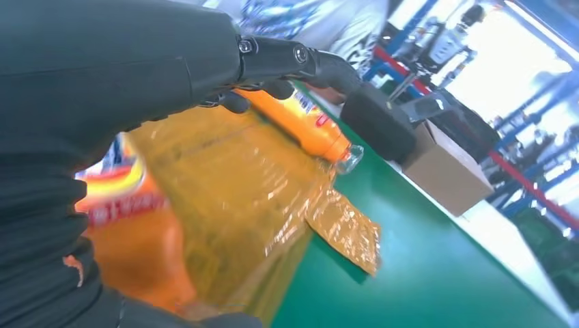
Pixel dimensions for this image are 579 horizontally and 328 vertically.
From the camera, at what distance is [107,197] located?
18.4 cm

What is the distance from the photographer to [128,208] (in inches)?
7.40

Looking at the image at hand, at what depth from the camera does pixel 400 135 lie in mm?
796
